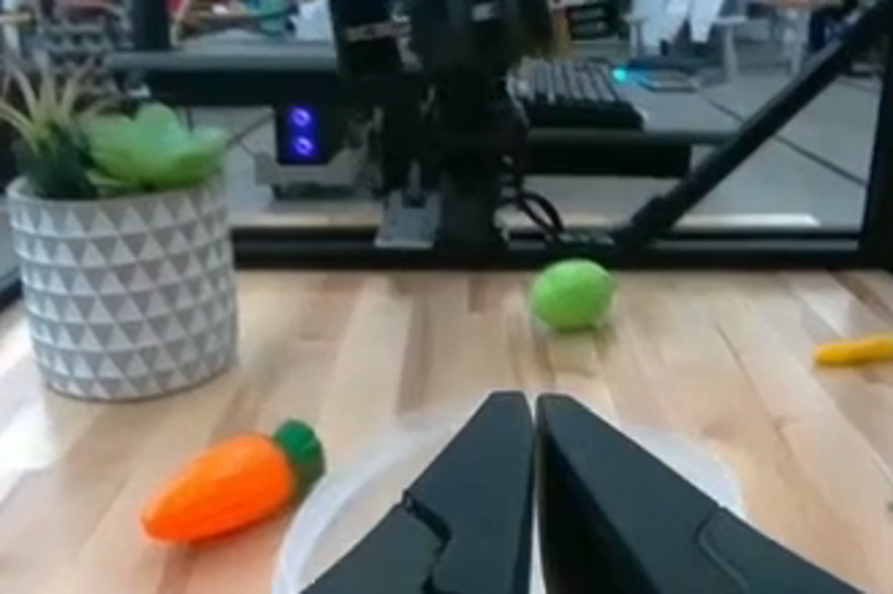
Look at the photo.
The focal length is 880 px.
* **the carrot seen at (248, 476) left/right of gripper:** Left.
* **gripper advance needed to reach the carrot seen at (248, 476):** 26.5 centimeters.
